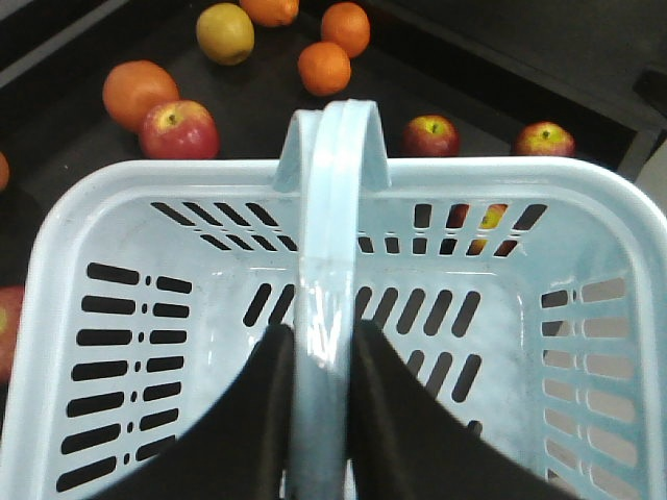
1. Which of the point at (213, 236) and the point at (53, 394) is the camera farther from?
the point at (213, 236)
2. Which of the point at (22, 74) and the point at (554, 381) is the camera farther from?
the point at (22, 74)
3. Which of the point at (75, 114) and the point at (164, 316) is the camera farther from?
the point at (75, 114)
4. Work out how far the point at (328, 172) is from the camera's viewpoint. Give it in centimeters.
11.8 cm
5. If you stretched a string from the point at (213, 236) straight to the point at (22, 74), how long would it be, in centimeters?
49.3 cm
